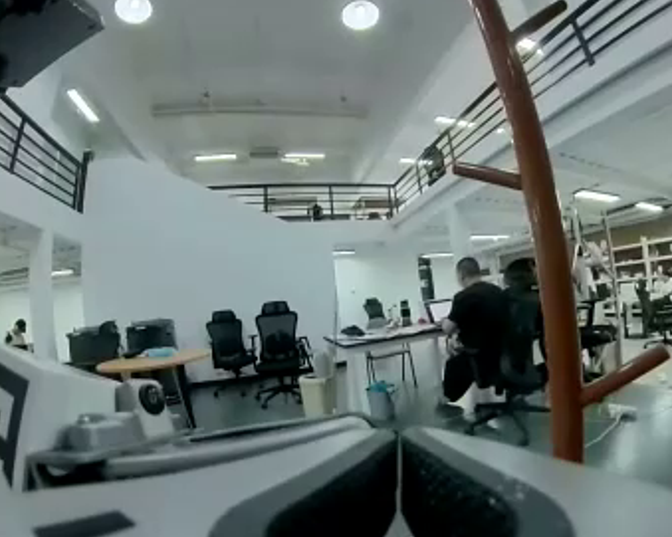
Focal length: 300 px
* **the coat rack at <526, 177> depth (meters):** 0.25
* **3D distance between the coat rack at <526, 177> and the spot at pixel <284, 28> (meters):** 5.37
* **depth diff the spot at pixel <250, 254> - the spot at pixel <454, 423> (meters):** 2.53
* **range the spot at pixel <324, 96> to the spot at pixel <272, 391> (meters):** 5.41
